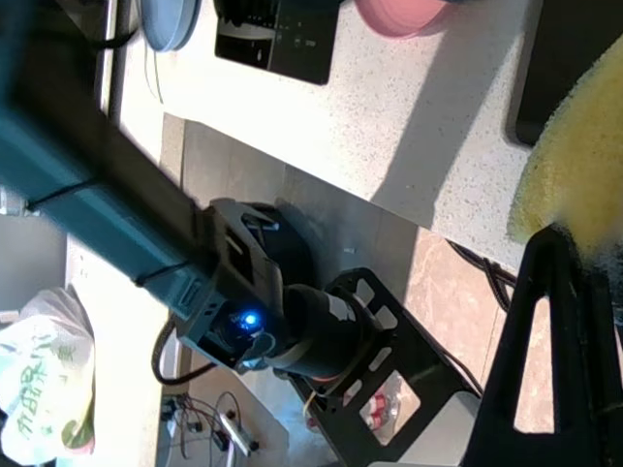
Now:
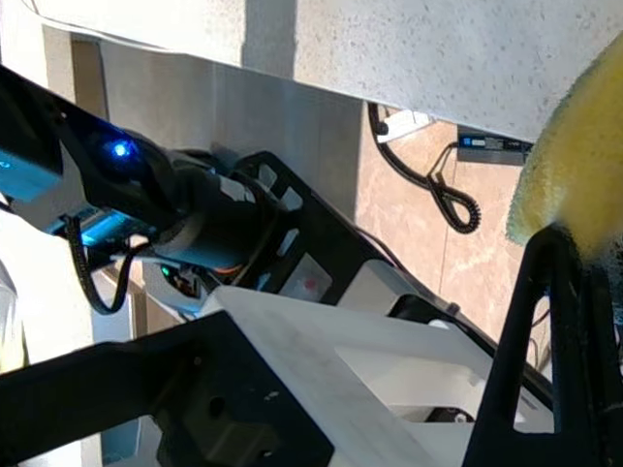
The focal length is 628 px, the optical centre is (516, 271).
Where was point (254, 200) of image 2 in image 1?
[354, 317]
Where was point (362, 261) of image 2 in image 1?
[452, 391]
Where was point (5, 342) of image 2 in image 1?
[77, 383]
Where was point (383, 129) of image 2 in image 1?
hidden
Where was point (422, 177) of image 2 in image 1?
[478, 257]
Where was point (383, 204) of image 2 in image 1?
[436, 278]
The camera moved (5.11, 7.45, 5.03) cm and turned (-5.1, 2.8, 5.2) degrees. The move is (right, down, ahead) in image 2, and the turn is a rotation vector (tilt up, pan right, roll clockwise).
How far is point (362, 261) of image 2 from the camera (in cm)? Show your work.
In image 1: (452, 391)
Lens distortion: small
Corrected for the turn = (452, 391) rotated by (5.1, -2.8, -5.2) degrees = (430, 341)
Shift in y = 341 - 261 = 80 px
Pixels from centre = 341 - 271 = 70 px
Depth = (focal length * move down - pixels from centre * move ahead) / shift = (628 * 7.45 - 70 * 5.03) / 80 = (4678.6 - 352.1) / 80 = 4326.5 / 80 = 54.1 cm
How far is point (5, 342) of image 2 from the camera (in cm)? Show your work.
In image 1: (77, 383)
Lens distortion: too large to triangulate
Estimated depth ≈ 130.6 cm
